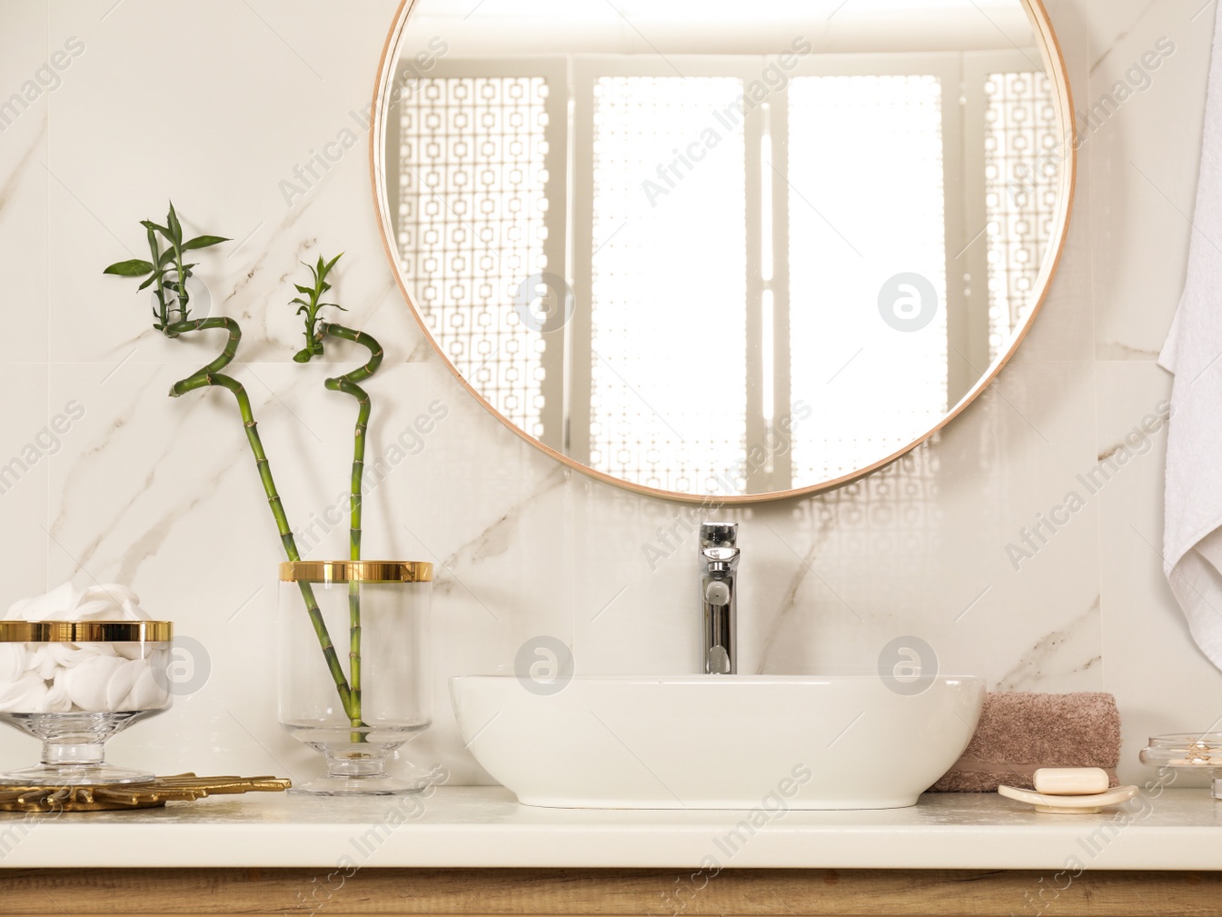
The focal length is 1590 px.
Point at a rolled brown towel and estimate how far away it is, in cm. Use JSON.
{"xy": [1037, 741], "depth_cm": 142.4}
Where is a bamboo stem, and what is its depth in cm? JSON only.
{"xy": [355, 492], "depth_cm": 149.9}
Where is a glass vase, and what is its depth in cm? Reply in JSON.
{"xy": [353, 668], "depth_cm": 142.9}
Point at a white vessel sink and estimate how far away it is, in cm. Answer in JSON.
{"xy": [717, 741], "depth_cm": 124.2}
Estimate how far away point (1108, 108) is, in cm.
155.6
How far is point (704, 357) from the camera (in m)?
1.542
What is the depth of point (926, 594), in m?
1.519
